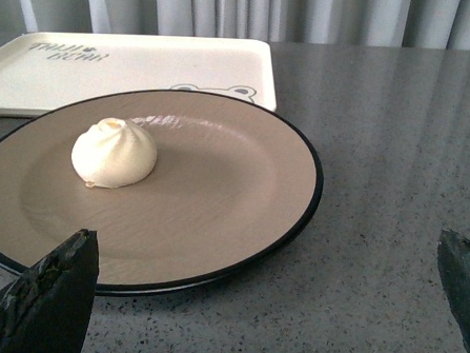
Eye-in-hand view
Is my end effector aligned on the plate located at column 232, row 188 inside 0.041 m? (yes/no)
no
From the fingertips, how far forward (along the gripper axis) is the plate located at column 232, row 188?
0.165 m
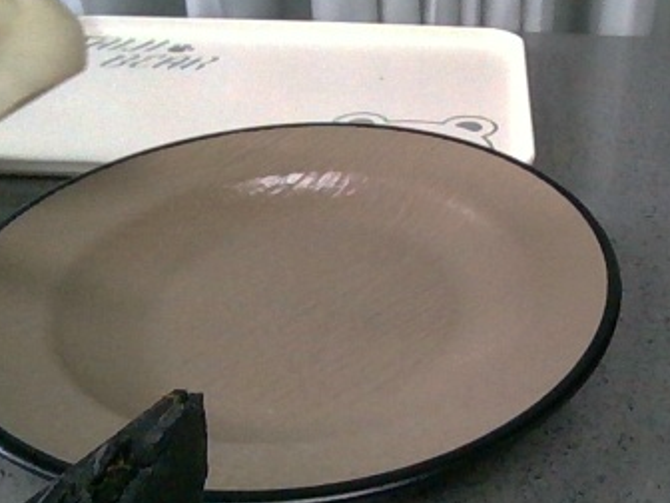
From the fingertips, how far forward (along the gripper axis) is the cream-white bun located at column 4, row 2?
0.159 m
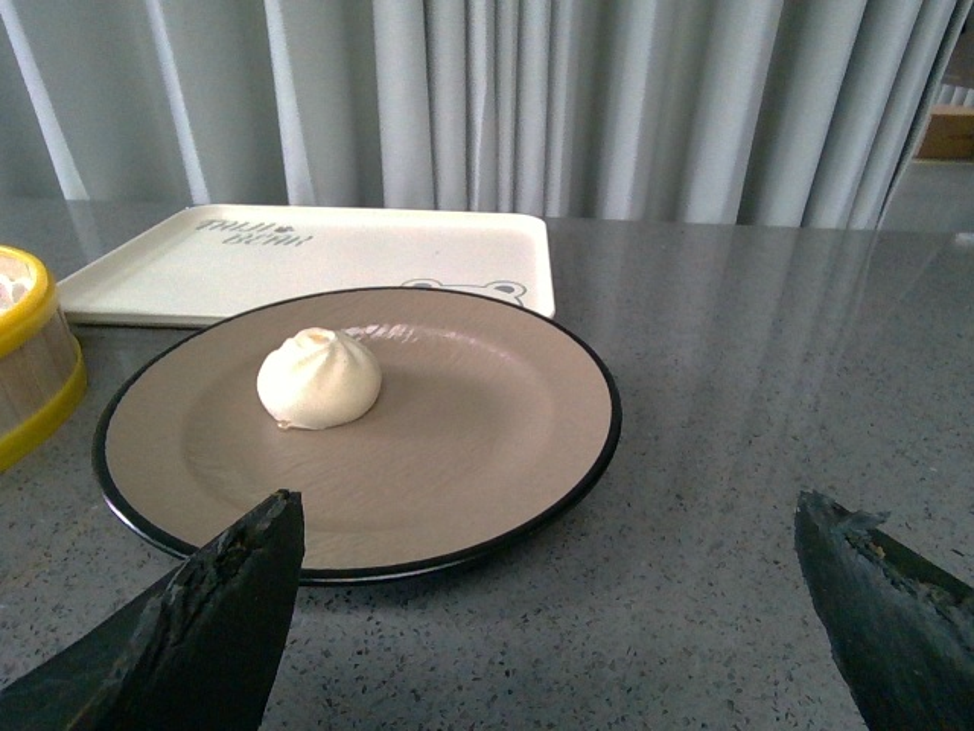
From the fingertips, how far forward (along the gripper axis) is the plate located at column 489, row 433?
0.162 m
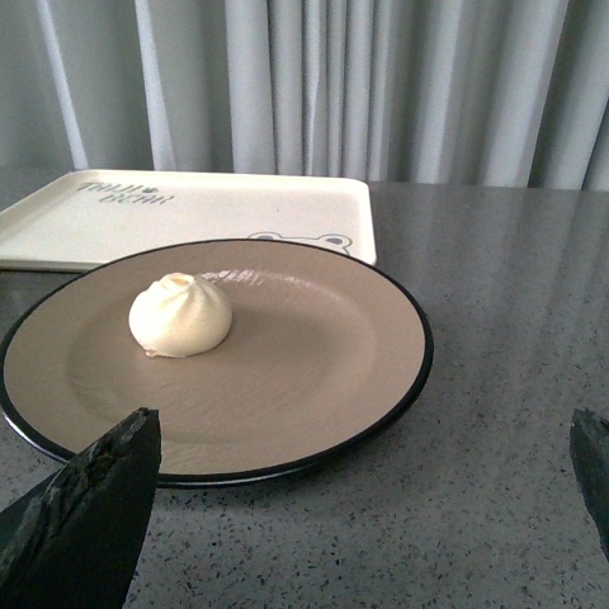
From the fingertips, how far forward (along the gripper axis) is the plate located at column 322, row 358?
0.164 m
